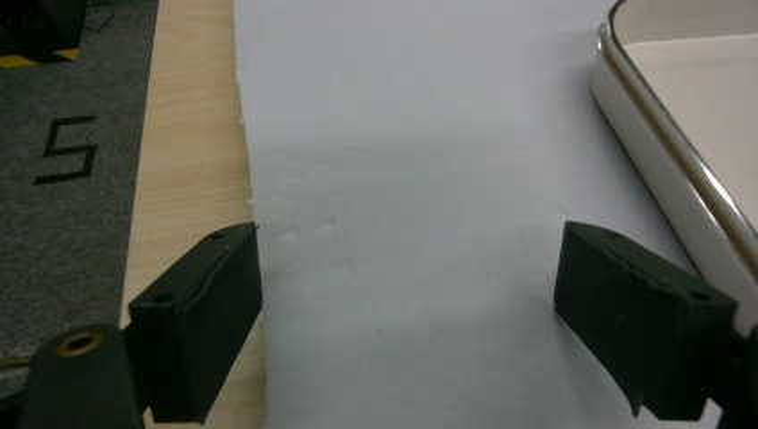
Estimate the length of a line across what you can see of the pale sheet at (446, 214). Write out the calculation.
Actual size ≈ 12.6 cm
Endpoints: (256, 214), (660, 214)
Size in pixels = 660 - 256 = 404 px
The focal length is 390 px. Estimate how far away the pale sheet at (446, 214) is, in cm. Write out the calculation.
Depth = focal length × actual size / size in pixels = 390 × 12.6 / 404 = 12.2 cm
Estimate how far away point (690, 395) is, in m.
0.061
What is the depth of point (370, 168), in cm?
12.7
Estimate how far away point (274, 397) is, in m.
0.093
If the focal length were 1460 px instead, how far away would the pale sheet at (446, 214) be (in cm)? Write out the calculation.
Depth = focal length × actual size / size in pixels = 1460 × 12.6 / 404 = 45.5 cm
